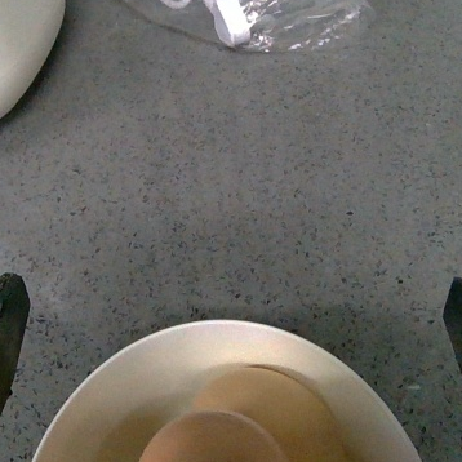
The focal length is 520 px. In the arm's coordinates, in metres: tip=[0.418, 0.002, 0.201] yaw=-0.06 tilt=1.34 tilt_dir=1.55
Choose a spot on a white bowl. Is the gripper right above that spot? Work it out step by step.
White bowl: pixel (143, 387)
Spot straight below the gripper: (256, 437)
Error right in the image ≈ -0.037 m
Error up in the image ≈ 0.021 m
Image right, in the arm's axes = (cos(yaw), sin(yaw)) = (cos(-0.06), sin(-0.06)) = (0.998, -0.060)
Image up, in the arm's axes = (-sin(yaw), cos(yaw)) = (0.060, 0.998)
Move = error right × image right + error up × image up = -0.037 × (0.998, -0.060) + 0.021 × (0.060, 0.998) = (-0.036, 0.023) m
Target = tip + move = (0.418, 0.002) + (-0.036, 0.023) = (0.382, 0.025) m
Distance to move = √((-0.036)² + 0.023²) = 0.043 m
Lined up (within 0.02 m)? 0.043 ≥ 0.02, so no
